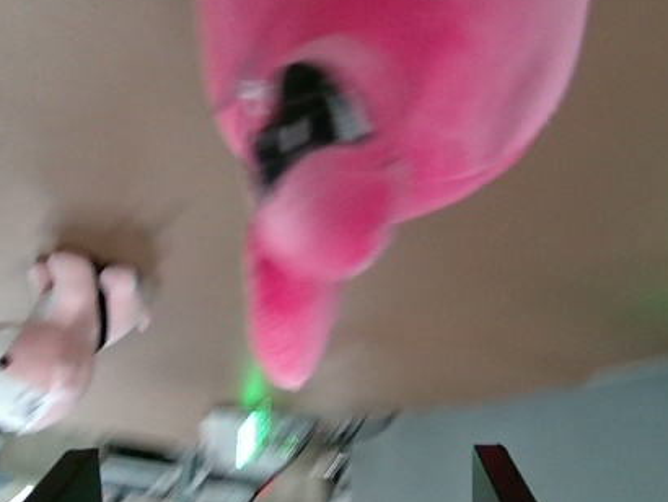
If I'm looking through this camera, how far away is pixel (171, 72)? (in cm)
Around 38.6 centimetres.
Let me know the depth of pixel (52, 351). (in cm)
Around 59.1 centimetres.
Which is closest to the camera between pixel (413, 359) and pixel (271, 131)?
Pixel (271, 131).
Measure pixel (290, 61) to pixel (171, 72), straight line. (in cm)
Around 24.4 centimetres.
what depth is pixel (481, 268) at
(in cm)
Around 59.9 centimetres.
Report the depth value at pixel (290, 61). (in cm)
Around 16.7 centimetres.
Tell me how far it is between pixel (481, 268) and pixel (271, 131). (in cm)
Around 46.4 centimetres.
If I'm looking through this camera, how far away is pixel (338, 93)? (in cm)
Around 15.6 centimetres.
